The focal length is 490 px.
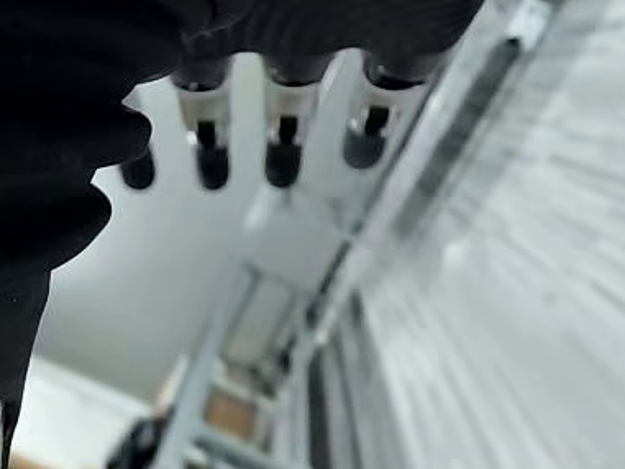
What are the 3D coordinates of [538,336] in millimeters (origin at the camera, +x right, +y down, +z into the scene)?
(464, 217, 1148)

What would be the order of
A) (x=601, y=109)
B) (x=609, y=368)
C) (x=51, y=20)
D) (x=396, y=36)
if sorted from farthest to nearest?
(x=601, y=109) > (x=609, y=368) > (x=396, y=36) > (x=51, y=20)

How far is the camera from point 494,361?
4.082ft

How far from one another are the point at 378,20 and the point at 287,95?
0.044m

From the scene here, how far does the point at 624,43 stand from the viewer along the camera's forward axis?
1.362m

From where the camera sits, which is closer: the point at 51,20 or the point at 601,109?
the point at 51,20

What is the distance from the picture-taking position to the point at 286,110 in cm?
13.1

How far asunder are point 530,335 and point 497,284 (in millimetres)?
223

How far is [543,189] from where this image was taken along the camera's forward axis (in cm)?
138.2

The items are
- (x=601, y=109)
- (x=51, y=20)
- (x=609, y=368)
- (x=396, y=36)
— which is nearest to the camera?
(x=51, y=20)

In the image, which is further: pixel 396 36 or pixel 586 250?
pixel 586 250

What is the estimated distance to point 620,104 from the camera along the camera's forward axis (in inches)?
49.70

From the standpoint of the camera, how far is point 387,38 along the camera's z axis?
85 millimetres

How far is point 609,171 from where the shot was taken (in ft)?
3.897

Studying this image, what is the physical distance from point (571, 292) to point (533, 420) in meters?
0.269

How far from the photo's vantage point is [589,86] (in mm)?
1411

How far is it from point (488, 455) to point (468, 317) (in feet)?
1.302

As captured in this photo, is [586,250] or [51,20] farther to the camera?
[586,250]

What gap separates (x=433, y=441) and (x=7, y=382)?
1.399 meters

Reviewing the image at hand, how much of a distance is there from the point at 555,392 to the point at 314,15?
43.58 inches

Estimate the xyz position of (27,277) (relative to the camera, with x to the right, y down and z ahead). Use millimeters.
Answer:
(-31, 5, 50)

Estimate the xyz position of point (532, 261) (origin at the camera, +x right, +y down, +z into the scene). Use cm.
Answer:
(50.3, 6.5, 128.5)

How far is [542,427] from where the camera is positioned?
1.025 meters
